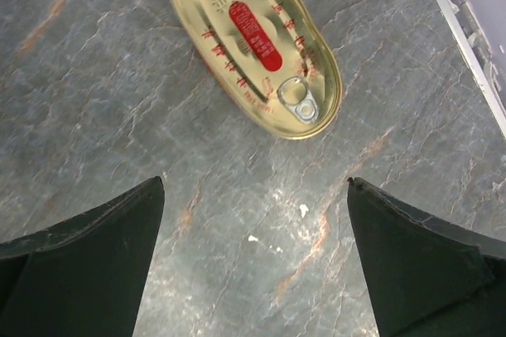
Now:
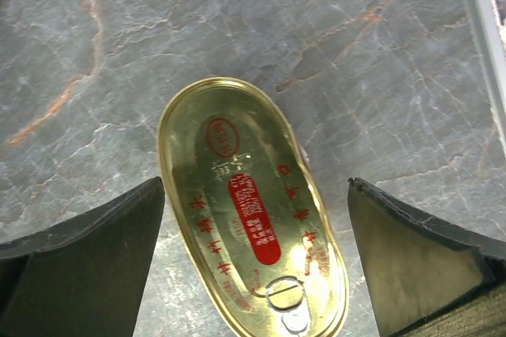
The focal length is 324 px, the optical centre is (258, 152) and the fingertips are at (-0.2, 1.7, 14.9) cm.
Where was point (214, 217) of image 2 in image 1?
[224, 41]
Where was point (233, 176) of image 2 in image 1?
[231, 5]
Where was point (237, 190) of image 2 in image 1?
[236, 16]
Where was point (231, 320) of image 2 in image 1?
[259, 122]
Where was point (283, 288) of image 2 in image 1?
[291, 87]
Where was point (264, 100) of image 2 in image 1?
out of view
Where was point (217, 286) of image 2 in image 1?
[240, 99]
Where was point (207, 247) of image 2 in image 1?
[224, 67]
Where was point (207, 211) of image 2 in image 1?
[218, 38]
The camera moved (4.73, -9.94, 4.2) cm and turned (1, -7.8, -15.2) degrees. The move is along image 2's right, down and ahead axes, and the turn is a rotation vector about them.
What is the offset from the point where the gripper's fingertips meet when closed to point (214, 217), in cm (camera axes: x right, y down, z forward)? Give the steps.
In image 1: (224, 41)
Lens distortion: small
Without the rotation = (224, 41) rotated by (-1, 7.8, 15.2) degrees = (297, 48)
Shift in y = 48 − 217 = -169 px
Pixels from centre = 48 − 152 = -104 px
Depth = (focal length × move down − pixels from centre × move ahead) ÷ shift = (324 × (-9.94) − (-104) × 4.2) ÷ (-169) = (-3220.56 − (-436.8)) ÷ (-169) = -2783.76 ÷ (-169) = 16.5 cm
Right of the camera = (x − centre x) × depth ÷ focal length = (214 − 258) × 16.5 ÷ 324 = -2.2 cm
Down from the camera = (y − centre y) × depth ÷ focal length = (217 − 152) × 16.5 ÷ 324 = 3.3 cm
Offset = (right, down, depth) − fingertips = (-2.2, 3.3, 16.5) − (-0.2, 1.7, 14.9) = (-2.0, 1.6, 1.6) cm
Between the fingers? no
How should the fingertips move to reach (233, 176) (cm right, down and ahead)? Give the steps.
In image 1: (231, 5)
Lens distortion: small
Without the rotation = (231, 5) rotated by (-1, 7.8, 15.2) degrees = (313, 15)
Shift in y = 15 − 176 = -161 px
Pixels from centre = 15 − 152 = -137 px
Depth = (focal length × move down − pixels from centre × move ahead) ÷ shift = (324 × (-9.94) − (-137) × 4.2) ÷ (-161) = (-3220.56 − (-575.4)) ÷ (-161) = -2645.16 ÷ (-161) = 16.4 cm
Right of the camera = (x − centre x) × depth ÷ focal length = (233 − 258) × 16.4 ÷ 324 = -1.3 cm
Down from the camera = (y − centre y) × depth ÷ focal length = (176 − 152) × 16.4 ÷ 324 = 1.2 cm
Offset = (right, down, depth) − fingertips = (-1.3, 1.2, 16.4) − (-0.2, 1.7, 14.9) = (-1.1, -0.5, 1.5) cm
Between the fingers? maybe
